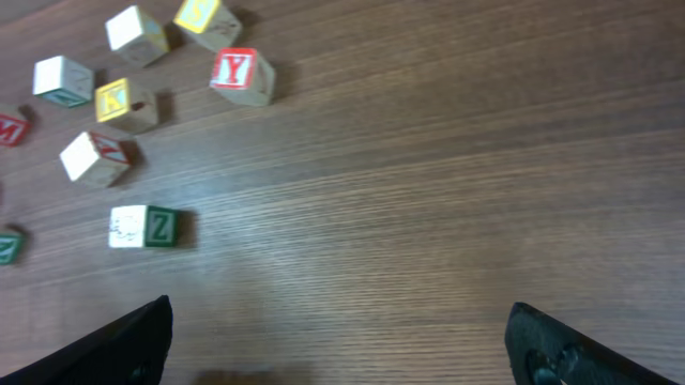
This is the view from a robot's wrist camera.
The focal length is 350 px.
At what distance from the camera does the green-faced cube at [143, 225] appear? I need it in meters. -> 0.238 m
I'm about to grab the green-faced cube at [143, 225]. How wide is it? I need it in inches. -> 1.1 in
